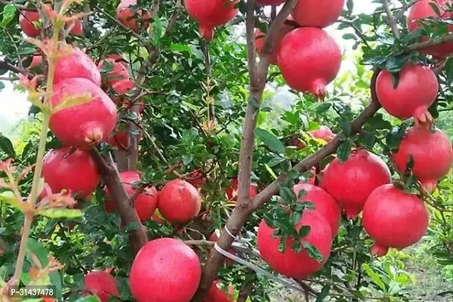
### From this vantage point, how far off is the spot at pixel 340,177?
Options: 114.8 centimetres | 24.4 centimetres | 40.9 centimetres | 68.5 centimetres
114.8 centimetres

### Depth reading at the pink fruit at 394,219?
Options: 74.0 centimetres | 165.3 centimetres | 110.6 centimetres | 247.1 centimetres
110.6 centimetres

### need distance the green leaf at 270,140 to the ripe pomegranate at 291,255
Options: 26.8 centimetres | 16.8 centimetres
16.8 centimetres

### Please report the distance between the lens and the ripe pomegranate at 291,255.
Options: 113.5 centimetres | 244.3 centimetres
113.5 centimetres

